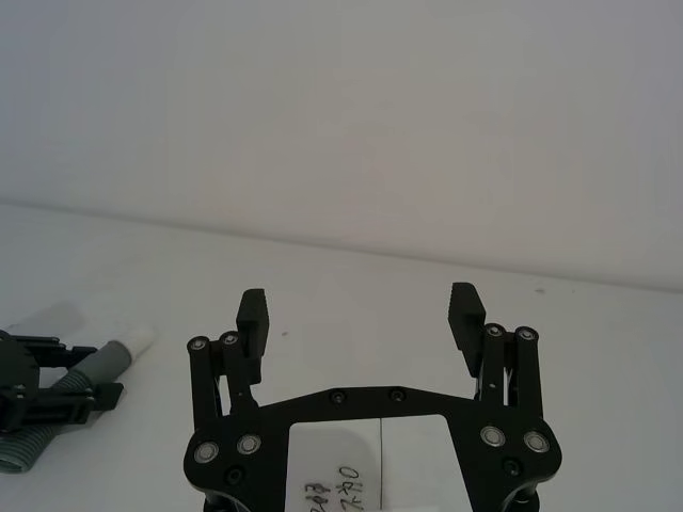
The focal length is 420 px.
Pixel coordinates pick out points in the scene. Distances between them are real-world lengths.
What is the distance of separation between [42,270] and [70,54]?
229mm

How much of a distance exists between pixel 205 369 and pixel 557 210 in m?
0.416

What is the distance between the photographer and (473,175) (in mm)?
436

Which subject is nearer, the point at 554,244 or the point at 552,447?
the point at 552,447

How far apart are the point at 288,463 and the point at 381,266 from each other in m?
0.367

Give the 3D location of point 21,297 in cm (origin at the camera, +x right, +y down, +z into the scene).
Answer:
(-30.3, 3.9, 39.0)

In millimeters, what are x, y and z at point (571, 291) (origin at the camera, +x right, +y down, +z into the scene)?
(240, 38, 438)

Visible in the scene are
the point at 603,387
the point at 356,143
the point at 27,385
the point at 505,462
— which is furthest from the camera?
the point at 356,143

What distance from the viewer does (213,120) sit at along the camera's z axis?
17.93 inches

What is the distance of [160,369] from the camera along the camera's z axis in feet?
1.072

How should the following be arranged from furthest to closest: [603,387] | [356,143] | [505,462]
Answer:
[356,143] > [603,387] > [505,462]

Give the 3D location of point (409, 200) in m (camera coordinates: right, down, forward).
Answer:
(0.073, -0.062, 0.465)

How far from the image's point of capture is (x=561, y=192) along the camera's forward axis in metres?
0.430

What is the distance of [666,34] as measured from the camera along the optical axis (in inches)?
13.72

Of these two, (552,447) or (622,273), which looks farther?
(622,273)

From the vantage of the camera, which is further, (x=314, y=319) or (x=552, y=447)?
(x=314, y=319)

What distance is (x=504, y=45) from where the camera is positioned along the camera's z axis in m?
0.368

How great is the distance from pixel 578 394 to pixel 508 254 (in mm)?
189

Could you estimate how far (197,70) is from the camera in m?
0.429

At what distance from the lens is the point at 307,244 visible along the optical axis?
19.38 inches

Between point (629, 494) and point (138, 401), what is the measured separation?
13.13 inches

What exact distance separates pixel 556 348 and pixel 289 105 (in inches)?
13.53

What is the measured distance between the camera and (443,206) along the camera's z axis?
0.461 metres
